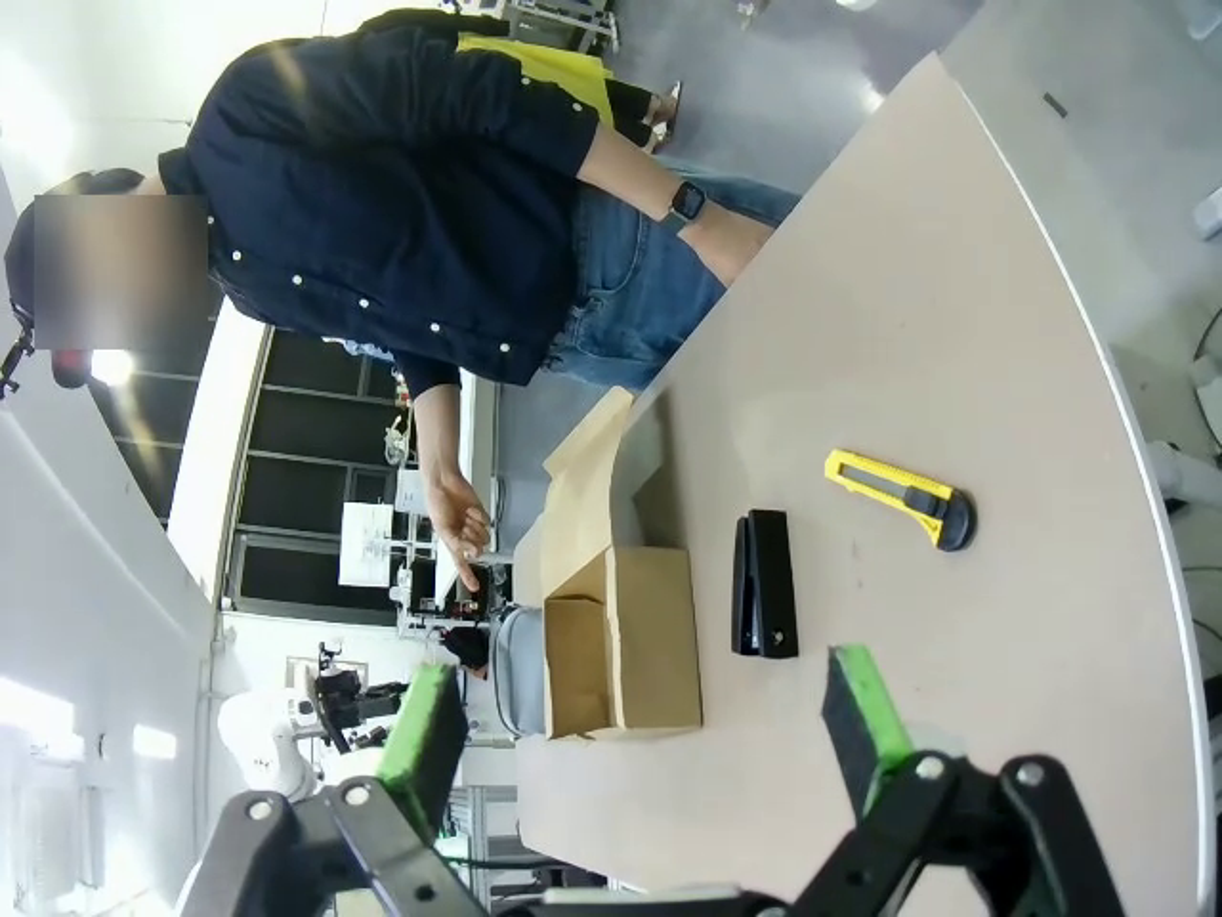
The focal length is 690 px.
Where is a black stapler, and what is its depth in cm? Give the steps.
Position in the image: (766, 616)
Edges: (765, 511), (765, 656)
Size in pixels = 656 - 511 = 145 px
Actual size: about 11.7 cm
Depth = focal length * actual size / size in pixels = 690 * 11.7 / 145 = 55.7 cm
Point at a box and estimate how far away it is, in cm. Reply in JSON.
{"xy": [621, 669], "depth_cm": 61.8}
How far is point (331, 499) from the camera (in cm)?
629.9
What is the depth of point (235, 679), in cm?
531.6
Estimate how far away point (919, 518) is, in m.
0.404
